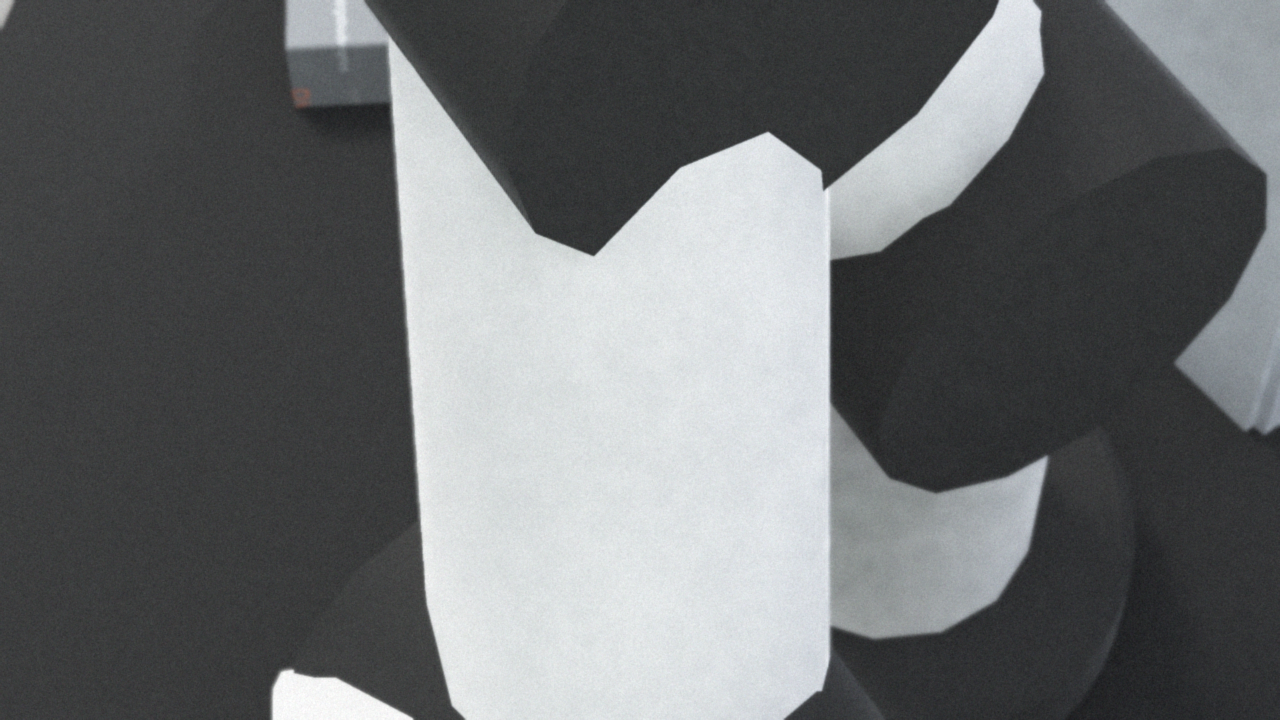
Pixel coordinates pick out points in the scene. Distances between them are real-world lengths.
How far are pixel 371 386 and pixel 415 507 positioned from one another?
46 millimetres

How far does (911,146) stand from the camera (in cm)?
58.2

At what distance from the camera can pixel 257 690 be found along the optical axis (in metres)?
0.810

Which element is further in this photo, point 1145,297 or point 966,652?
point 966,652

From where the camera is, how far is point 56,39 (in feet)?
3.109

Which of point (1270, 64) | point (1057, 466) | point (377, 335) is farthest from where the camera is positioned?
point (377, 335)

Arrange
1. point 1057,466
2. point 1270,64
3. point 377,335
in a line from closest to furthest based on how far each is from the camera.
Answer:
point 1270,64
point 1057,466
point 377,335

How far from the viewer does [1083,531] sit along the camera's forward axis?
2.618ft

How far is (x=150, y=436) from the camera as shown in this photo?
2.817ft

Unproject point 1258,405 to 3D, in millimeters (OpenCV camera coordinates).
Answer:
(183, 13, 850)

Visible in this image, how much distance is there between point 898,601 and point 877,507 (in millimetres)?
47

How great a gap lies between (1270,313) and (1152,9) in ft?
0.314

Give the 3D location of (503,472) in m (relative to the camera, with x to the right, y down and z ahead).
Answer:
(-0.026, 0.021, 0.540)

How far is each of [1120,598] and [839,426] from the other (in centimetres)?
13.1

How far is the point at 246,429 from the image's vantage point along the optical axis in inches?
33.85

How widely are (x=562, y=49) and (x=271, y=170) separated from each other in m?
0.464

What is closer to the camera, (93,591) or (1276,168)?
(1276,168)

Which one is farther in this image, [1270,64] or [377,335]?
[377,335]

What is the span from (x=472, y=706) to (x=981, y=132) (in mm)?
158

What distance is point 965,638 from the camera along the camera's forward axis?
0.779 meters

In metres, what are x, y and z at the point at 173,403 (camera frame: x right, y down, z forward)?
(-0.141, 0.013, 0.865)

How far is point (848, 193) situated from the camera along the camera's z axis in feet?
1.929

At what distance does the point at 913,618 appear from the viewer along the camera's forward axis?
77.2 cm
